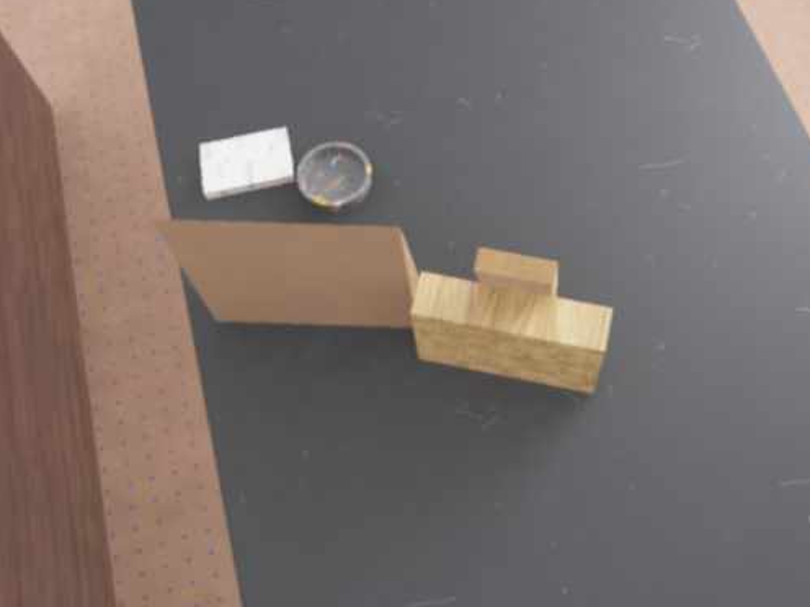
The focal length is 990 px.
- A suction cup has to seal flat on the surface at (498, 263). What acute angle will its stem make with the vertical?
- 16 deg
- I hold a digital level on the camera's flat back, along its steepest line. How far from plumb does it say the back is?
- 66 deg
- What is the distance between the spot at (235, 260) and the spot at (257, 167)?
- 6.8 in
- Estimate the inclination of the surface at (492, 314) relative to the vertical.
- 90 deg
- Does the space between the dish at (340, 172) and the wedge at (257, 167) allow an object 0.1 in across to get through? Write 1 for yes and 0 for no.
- 1
